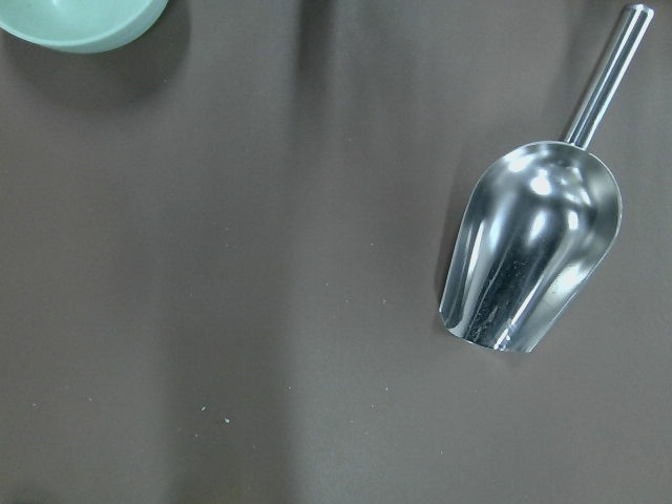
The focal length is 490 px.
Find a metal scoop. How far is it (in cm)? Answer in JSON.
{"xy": [530, 253], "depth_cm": 32.8}
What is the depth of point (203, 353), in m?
0.350
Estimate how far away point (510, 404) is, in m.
0.349
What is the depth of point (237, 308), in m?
0.349
